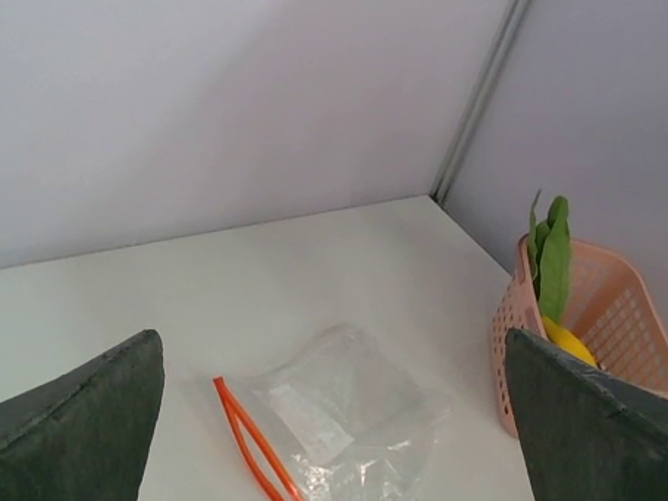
Prompt: Is pixel (219, 219) or is pixel (182, 84) the farther one from the camera?
Response: Pixel (219, 219).

Prompt: How far is pixel (24, 16) from me, looking through this camera? A rough figure will do. Don't use digits.
Response: Sixty-two centimetres.

Prompt: So is pixel (270, 312) further from the camera than 70 centimetres, would you say? True or false?
Response: True.

